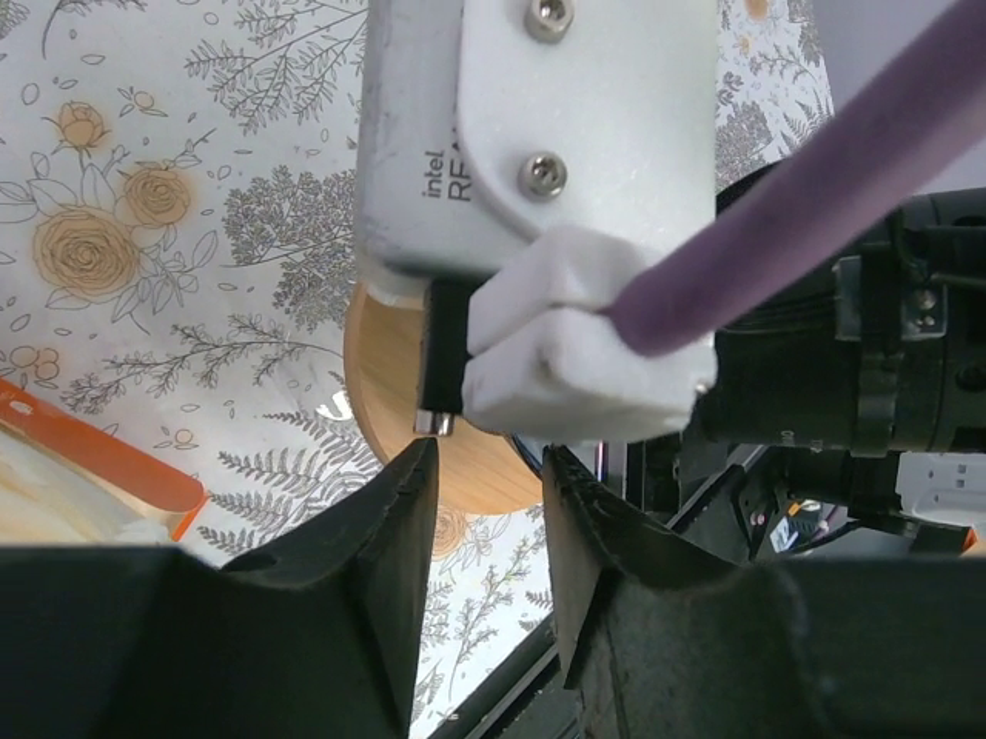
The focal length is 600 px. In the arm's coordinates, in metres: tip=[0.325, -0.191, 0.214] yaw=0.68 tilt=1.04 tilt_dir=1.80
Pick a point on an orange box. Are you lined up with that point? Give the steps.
Orange box: pixel (63, 468)
Where the gripper would land if it went straight down: (382, 436)
Offset right in the picture ~ -0.085 m
Offset up in the picture ~ -0.008 m
Picture right, in the arm's axes = (cos(yaw), sin(yaw)) = (cos(0.68), sin(0.68)) = (0.778, 0.629)
Picture up, in the arm's axes = (-sin(yaw), cos(yaw)) = (-0.629, 0.778)
Move = offset right * picture right + offset up * picture up = -0.085 * (0.778, 0.629) + (-0.008) * (-0.629, 0.778) = (-0.061, -0.060) m
Target = tip + move = (0.325, -0.191) + (-0.061, -0.060) = (0.264, -0.251) m
Distance to move = sqrt((-0.061)**2 + (-0.060)**2) = 0.086 m
Lined up (within 0.02 m)? 0.086 >= 0.02, so no
